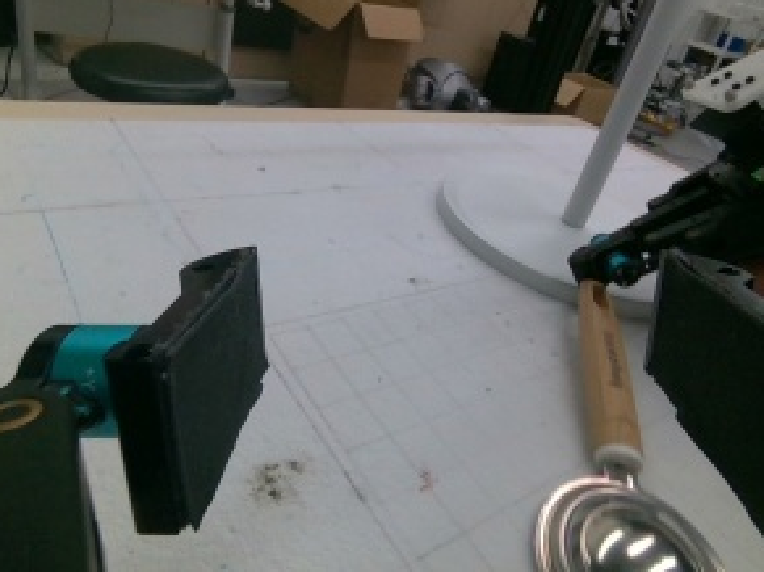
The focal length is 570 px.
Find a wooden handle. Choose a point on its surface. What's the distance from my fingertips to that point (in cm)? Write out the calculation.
Where the fingertips would meet: at (450, 294), depth ~ 11.4 cm
Wooden handle: at (613, 408), depth ~ 24.8 cm
Ahead = object depth - fingertip depth = 24.8 - 11.4 = 13.4 cm
Right of the fingertips ~ 8.2 cm
Down from the fingertips ~ 5.8 cm
Distance = sqrt(ahead**2 + right**2 + down**2) = sqrt(13.4**2 + 8.2**2 + 5.8**2) = 16.7 cm
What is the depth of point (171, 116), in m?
0.460
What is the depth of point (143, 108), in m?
0.459
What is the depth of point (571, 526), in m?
0.213
